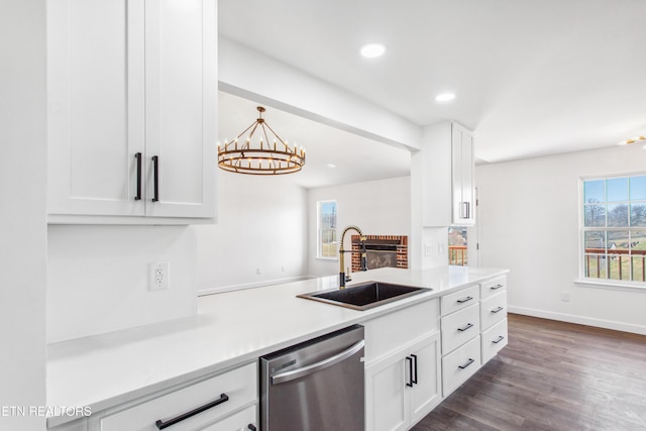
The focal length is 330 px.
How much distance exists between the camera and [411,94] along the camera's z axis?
8.59ft

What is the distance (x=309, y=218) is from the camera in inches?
321

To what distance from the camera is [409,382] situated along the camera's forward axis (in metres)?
1.91

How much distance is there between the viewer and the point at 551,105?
2.81 m

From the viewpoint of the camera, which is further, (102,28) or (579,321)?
(579,321)

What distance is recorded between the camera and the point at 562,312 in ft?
14.8

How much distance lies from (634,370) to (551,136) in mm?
2405

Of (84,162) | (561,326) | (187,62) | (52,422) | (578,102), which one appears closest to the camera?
(52,422)

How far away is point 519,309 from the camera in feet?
16.0

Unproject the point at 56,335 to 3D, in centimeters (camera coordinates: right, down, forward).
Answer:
(-101, 45, 125)

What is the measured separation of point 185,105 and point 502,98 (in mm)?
2487

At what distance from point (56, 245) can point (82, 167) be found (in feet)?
1.35

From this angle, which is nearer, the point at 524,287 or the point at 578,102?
the point at 578,102

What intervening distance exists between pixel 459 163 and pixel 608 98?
1.22 m

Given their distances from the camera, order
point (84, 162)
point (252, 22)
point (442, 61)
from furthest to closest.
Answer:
1. point (442, 61)
2. point (252, 22)
3. point (84, 162)

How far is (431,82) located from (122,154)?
6.86ft

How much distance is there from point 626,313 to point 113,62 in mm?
5581

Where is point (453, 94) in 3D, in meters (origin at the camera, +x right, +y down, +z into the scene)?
(1.04, -0.96, 2.63)

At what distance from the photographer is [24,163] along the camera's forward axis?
2.23ft

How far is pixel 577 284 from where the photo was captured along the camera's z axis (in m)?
4.40

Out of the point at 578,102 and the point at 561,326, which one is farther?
the point at 561,326

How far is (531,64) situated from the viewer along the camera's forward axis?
213 centimetres

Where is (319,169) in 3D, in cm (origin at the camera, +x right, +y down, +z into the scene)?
(-7, -93, 659)
